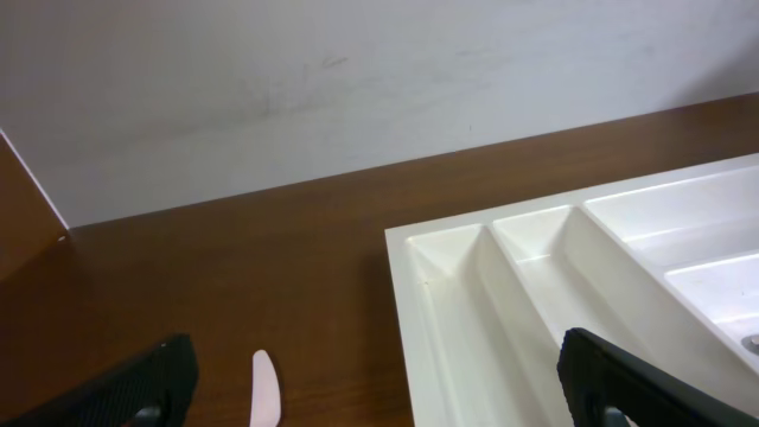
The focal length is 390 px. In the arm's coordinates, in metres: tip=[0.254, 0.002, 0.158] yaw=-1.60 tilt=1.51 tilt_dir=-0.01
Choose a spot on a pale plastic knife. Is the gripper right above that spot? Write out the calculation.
Pale plastic knife: pixel (265, 402)
Spot straight below the gripper: below the picture
Error right in the picture ≈ -0.119 m
Error up in the picture ≈ 0.110 m
Picture right, in the arm's axes = (cos(yaw), sin(yaw)) = (cos(-1.60), sin(-1.60)) = (-0.029, -1.000)
Picture up, in the arm's axes = (-sin(yaw), cos(yaw)) = (1.000, -0.029)
Move = error right × picture right + error up × picture up = -0.119 × (-0.029, -1.000) + 0.110 × (1.000, -0.029) = (0.113, 0.116) m
New position = tip + move = (0.254, 0.002) + (0.113, 0.116) = (0.367, 0.118) m
Distance to move = √(0.113² + 0.116²) = 0.162 m
Lined up (within 0.02 m)? 0.162 ≥ 0.02, so no
